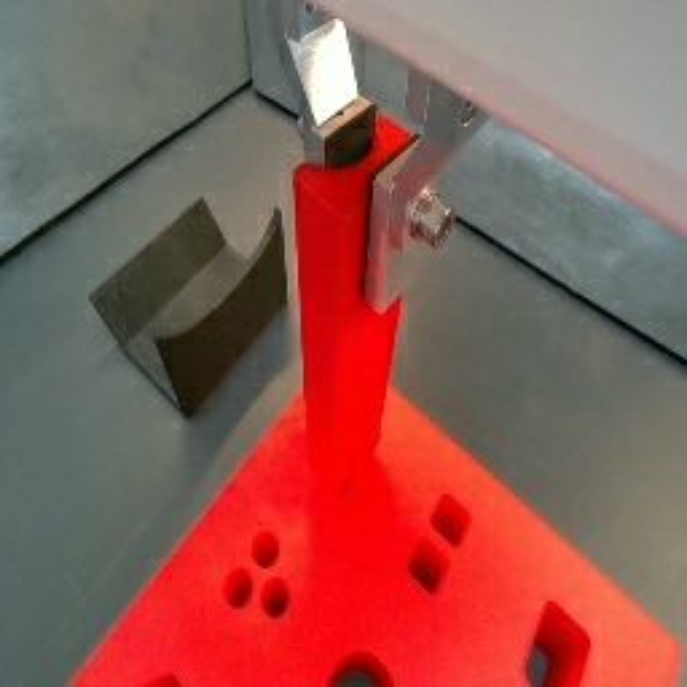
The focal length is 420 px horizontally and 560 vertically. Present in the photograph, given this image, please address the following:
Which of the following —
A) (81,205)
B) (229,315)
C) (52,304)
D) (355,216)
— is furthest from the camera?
(81,205)

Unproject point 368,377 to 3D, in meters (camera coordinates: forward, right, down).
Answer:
(0.186, 0.015, 0.010)

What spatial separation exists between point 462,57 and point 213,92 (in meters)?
0.515

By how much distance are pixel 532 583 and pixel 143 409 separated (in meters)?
0.279

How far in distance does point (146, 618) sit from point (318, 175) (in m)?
0.190

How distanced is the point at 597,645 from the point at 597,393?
17.6cm

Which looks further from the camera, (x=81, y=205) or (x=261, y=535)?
(x=81, y=205)

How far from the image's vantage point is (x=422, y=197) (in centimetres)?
11.0

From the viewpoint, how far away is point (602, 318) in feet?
1.242

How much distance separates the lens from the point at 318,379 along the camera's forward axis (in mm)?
172

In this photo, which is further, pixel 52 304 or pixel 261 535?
pixel 52 304

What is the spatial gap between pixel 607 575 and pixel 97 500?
1.135 feet

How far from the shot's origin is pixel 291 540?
231 millimetres

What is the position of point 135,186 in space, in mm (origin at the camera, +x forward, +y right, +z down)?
(445, -213, -128)

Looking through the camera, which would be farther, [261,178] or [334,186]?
[261,178]

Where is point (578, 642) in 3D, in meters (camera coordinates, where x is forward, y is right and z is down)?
(0.218, 0.127, 0.117)

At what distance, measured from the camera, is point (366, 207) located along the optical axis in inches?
4.75

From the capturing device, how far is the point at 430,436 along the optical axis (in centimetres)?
26.3

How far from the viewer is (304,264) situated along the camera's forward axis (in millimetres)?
138

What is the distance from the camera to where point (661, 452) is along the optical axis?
31.8 centimetres

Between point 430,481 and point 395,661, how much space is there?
7.6 cm

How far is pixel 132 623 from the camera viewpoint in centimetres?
21.0

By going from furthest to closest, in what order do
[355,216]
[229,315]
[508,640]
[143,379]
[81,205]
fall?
[81,205] > [143,379] > [229,315] > [508,640] > [355,216]
